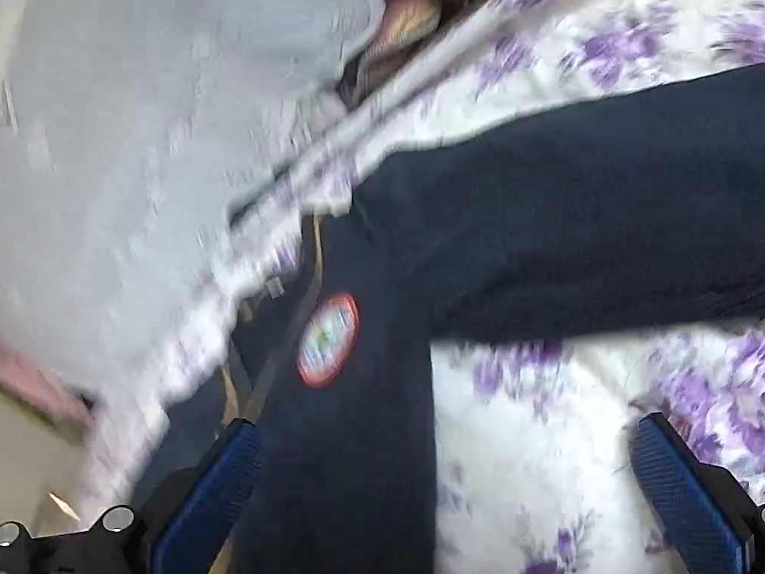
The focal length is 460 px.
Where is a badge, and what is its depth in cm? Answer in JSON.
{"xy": [327, 340], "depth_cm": 25.2}
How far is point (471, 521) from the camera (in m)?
0.126
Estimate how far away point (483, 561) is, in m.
0.115
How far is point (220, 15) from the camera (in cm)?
45.0
